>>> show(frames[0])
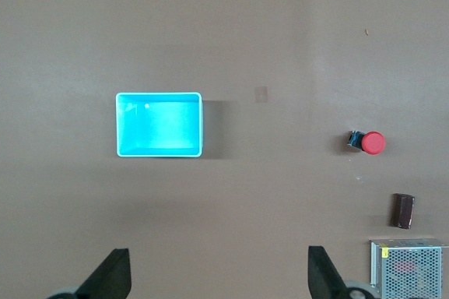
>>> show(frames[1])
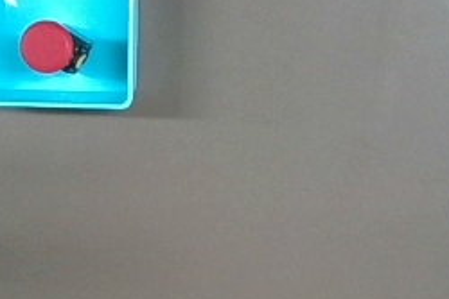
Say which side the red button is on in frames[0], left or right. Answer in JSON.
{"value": "right"}
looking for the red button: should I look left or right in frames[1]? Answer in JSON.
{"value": "left"}
